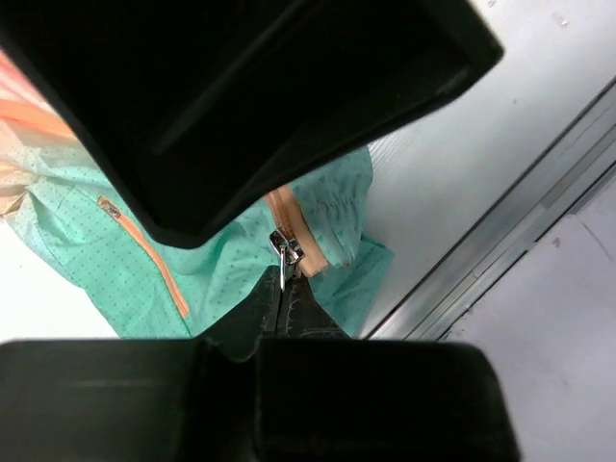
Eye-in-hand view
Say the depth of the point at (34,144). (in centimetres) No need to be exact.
~34 centimetres
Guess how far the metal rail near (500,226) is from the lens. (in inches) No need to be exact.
~11 inches
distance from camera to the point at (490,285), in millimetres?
~292 millimetres
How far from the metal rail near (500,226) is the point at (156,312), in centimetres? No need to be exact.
~29 centimetres
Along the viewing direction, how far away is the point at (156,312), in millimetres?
~328 millimetres
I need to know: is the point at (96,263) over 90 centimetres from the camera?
no
